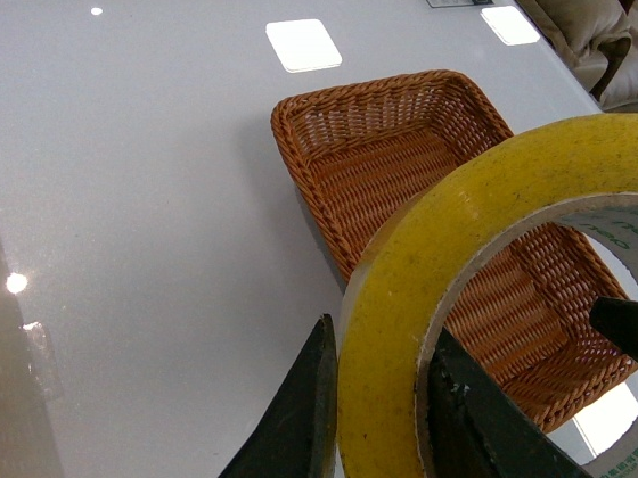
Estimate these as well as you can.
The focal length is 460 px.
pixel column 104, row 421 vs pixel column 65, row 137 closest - pixel column 104, row 421
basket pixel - column 390, row 164
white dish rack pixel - no white dish rack in this image
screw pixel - screw not visible
